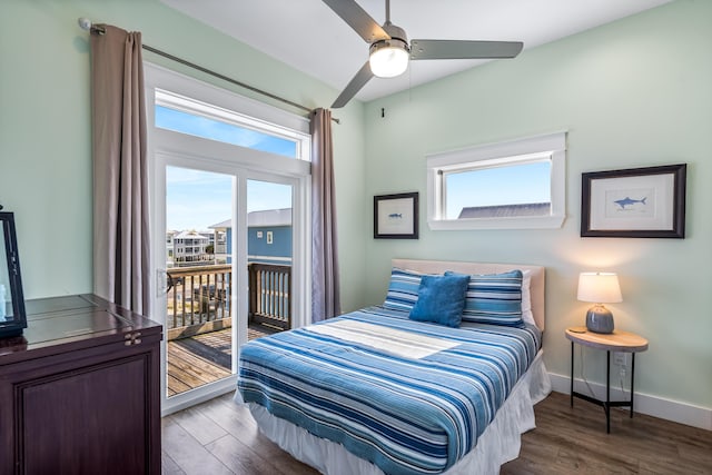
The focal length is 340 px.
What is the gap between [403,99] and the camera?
3.98 m

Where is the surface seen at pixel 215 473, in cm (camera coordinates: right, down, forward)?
(-80, 135, 196)

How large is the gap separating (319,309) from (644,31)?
357 cm

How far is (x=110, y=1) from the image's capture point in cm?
226

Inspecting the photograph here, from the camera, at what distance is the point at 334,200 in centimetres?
371

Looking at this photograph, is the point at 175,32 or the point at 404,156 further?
the point at 404,156

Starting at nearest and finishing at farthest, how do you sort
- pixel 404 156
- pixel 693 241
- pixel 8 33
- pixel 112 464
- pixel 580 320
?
pixel 112 464 < pixel 8 33 < pixel 693 241 < pixel 580 320 < pixel 404 156

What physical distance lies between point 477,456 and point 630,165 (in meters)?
2.45

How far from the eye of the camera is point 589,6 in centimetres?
254

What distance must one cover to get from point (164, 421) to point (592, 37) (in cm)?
450

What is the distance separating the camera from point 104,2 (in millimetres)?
2240

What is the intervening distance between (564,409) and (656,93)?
8.23ft

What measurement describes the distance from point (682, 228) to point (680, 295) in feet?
1.60

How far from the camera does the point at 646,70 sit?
260 cm

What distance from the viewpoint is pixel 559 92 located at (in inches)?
117

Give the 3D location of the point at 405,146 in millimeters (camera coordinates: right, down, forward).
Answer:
(572, -1054, 3961)

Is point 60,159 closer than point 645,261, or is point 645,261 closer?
point 60,159

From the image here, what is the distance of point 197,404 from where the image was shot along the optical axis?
277 cm

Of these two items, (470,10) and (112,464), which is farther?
(470,10)

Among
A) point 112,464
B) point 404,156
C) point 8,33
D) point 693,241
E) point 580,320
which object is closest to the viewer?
point 112,464

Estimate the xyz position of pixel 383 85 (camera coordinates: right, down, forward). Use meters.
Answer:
(0.31, -1.71, 3.84)

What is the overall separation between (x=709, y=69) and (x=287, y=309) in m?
3.95

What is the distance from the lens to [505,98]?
10.7ft
